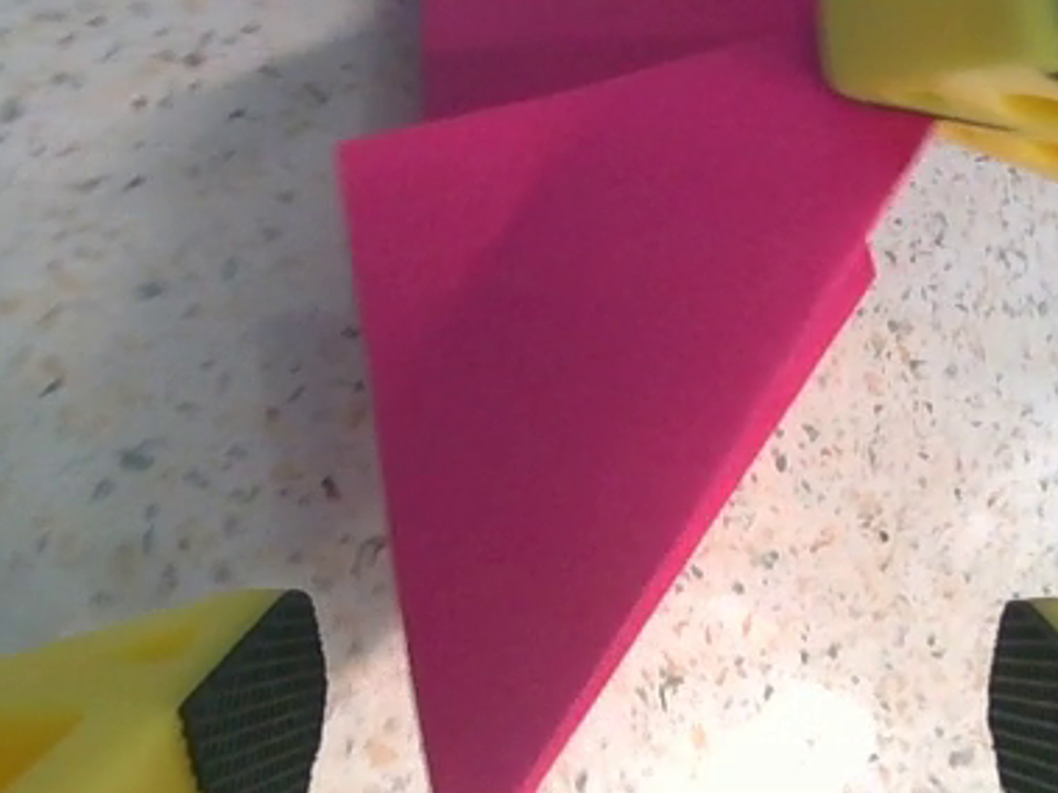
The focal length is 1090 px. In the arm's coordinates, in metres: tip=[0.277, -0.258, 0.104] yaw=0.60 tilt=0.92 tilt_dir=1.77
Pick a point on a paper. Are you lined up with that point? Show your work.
Paper: pixel (615, 263)
Where the gripper would land if lowered vertically: (491, 647)
Error right in the picture: about 0.009 m
Error up in the picture: about 0.046 m
Picture right, in the arm's axes = (cos(yaw), sin(yaw)) = (cos(0.60), sin(0.60)) = (0.825, 0.565)
Picture up, in the arm's axes = (-sin(yaw), cos(yaw)) = (-0.565, 0.825)
Move = error right * picture right + error up * picture up = 0.009 * (0.825, 0.565) + 0.046 * (-0.565, 0.825) = (-0.019, 0.043) m
Goal = tip + move = (0.277, -0.258) + (-0.019, 0.043) = (0.258, -0.215) m
Length of the move = sqrt((-0.019)^2 + 0.043^2) = 0.047 m
Lined up (within 0.02 m)? 0.047 >= 0.02, so no
